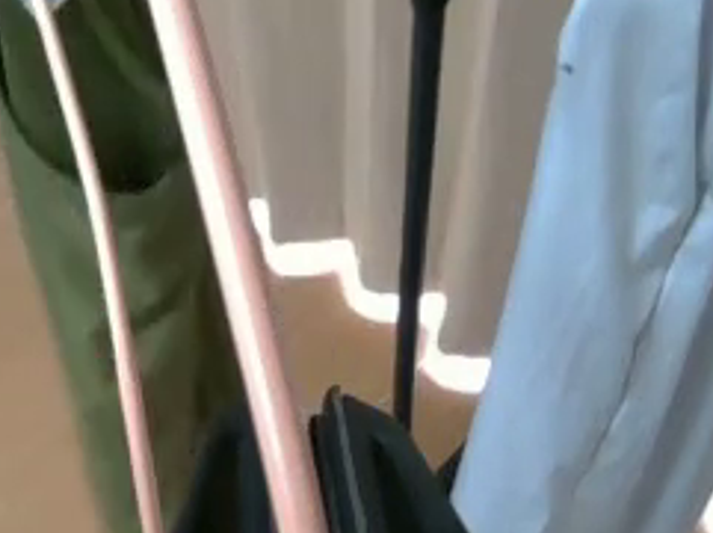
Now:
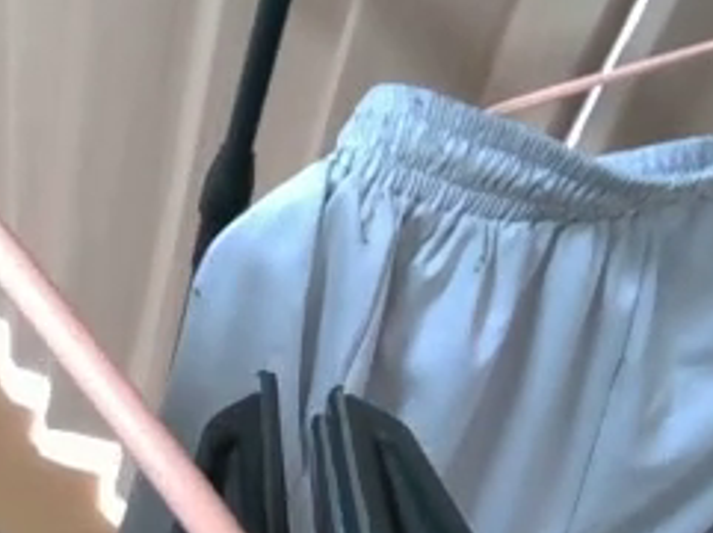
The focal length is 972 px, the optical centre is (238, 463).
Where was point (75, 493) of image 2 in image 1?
[313, 303]
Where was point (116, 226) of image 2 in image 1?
[297, 12]
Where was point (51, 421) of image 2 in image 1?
[272, 240]
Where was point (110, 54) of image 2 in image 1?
out of view
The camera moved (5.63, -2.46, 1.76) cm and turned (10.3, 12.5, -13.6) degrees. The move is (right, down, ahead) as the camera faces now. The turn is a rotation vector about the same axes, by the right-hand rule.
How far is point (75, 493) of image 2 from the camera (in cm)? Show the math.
Same point in image 1: (313, 303)
Lens distortion: small
Without the rotation = (313, 303) rotated by (-10.3, -12.5, 13.6) degrees = (116, 475)
Shift in x = 116 - 75 = 41 px
Pixels from centre = 116 - 238 = -122 px
Depth = (focal length * move right - pixels from centre * move ahead) / shift = (972 * 5.63 - (-122) * 1.76) / 41 = (5472.36 - (-214.72)) / 41 = 5687.08 / 41 = 138.7 cm
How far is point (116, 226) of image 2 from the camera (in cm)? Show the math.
Same point in image 1: (297, 12)
Lens distortion: small
Without the rotation = (297, 12) rotated by (-10.3, -12.5, 13.6) degrees = (167, 209)
Shift in x = 167 - 116 = 51 px
Pixels from centre = 167 - 238 = -71 px
Depth = (focal length * move right - pixels from centre * move ahead) / shift = (972 * 5.63 - (-71) * 1.76) / 51 = (5472.36 - (-124.96)) / 51 = 5597.32 / 51 = 109.8 cm
